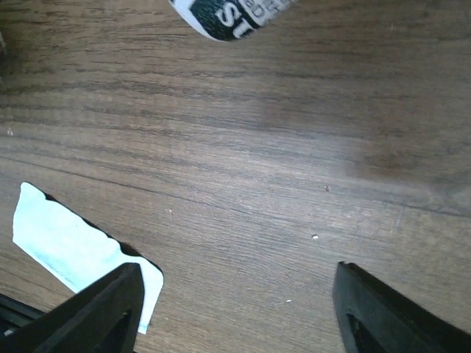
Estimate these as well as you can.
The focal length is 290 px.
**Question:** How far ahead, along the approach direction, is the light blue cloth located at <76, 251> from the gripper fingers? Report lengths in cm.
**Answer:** 10.6

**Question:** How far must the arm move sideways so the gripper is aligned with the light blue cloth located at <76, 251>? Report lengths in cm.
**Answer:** 12.9 to the left

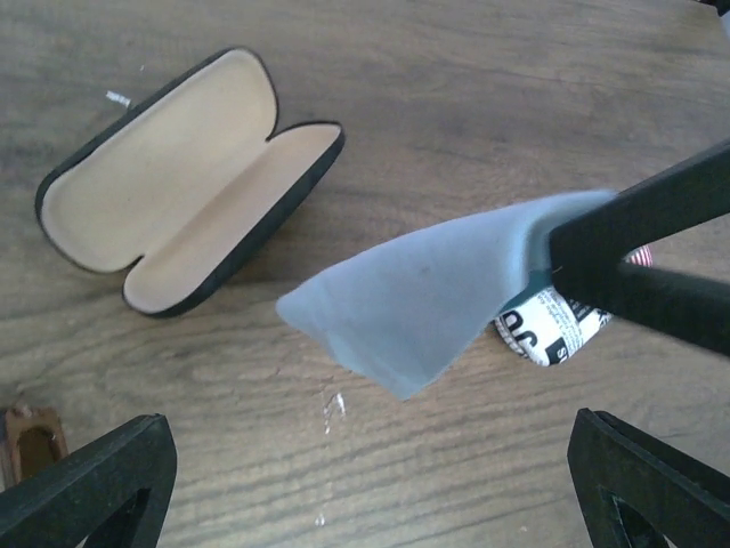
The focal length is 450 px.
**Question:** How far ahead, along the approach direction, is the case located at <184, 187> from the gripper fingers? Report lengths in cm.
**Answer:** 19.1

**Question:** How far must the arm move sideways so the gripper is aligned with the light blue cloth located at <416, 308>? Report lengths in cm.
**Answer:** 1.3 to the right

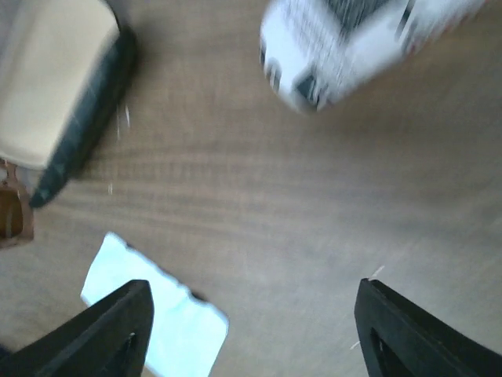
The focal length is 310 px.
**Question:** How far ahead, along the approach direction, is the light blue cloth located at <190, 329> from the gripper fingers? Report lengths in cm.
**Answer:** 9.3

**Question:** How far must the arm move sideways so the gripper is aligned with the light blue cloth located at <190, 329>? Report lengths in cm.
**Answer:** 4.8 to the left

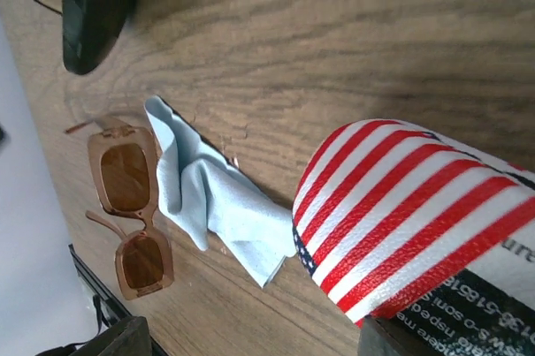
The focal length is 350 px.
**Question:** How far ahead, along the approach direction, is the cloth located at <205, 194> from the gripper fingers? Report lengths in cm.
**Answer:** 12.1

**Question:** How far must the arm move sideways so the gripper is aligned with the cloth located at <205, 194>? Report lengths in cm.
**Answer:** 3.0 to the left

